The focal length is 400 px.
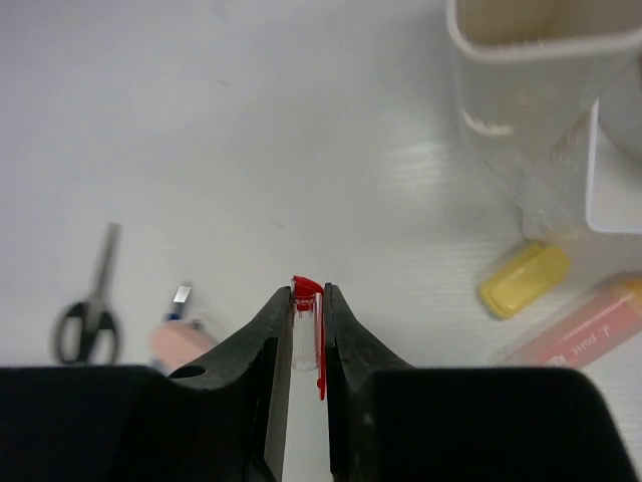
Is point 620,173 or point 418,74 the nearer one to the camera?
point 620,173

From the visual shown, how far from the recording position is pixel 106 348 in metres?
0.296

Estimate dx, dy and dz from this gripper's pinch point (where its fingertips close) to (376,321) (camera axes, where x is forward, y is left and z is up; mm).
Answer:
(91, -38, -28)

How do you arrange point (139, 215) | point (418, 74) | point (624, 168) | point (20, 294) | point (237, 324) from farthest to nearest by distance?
point (20, 294) > point (139, 215) > point (237, 324) > point (418, 74) > point (624, 168)

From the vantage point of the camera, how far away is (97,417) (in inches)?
1.24

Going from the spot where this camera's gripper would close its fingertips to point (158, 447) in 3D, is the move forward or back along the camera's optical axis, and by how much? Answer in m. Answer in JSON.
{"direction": "back", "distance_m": 0.113}

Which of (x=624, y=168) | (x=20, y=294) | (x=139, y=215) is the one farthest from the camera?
(x=20, y=294)

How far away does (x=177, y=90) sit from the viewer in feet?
0.940

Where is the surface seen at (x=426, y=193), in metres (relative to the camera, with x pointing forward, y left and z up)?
(0.234, -0.061, 0.030)

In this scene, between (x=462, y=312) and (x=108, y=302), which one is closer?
(x=462, y=312)

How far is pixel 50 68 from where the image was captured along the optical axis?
32.3 centimetres

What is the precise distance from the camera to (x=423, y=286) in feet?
0.765

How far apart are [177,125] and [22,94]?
15.9 centimetres

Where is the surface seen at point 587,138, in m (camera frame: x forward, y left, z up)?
(0.207, -0.140, 0.056)

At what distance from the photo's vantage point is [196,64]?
283 millimetres

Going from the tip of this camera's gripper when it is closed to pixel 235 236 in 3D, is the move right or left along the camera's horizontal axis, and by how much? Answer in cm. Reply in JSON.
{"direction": "left", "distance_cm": 5.4}

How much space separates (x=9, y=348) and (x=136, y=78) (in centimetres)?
24.4

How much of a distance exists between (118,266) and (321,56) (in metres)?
0.210

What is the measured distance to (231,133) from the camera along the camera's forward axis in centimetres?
27.3

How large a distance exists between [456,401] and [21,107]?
41.8 centimetres

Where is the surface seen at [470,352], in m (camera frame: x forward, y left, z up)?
(0.225, -0.084, -0.062)

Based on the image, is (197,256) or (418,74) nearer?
(418,74)

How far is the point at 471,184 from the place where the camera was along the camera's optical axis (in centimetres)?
22.7

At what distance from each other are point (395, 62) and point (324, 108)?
0.169ft

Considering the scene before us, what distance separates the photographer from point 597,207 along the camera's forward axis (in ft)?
0.679

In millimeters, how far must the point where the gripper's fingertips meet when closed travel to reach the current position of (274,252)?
115

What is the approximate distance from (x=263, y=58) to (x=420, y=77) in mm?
107
